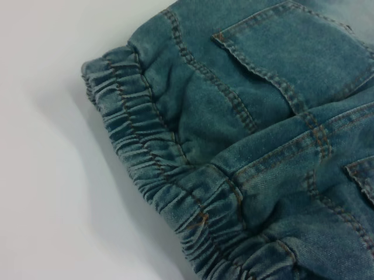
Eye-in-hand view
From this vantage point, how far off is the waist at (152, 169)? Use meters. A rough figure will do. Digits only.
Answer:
0.24
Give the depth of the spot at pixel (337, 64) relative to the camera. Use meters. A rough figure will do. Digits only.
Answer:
0.30
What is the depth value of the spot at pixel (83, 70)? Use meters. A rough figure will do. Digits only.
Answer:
0.26
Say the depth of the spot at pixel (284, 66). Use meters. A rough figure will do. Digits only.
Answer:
0.29
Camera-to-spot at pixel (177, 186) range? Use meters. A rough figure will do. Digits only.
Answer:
0.23
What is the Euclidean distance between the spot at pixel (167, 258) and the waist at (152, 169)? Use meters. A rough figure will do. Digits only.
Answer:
0.06
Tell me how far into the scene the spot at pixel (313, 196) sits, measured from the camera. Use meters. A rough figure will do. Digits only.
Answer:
0.25
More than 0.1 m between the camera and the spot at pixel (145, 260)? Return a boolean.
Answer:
true
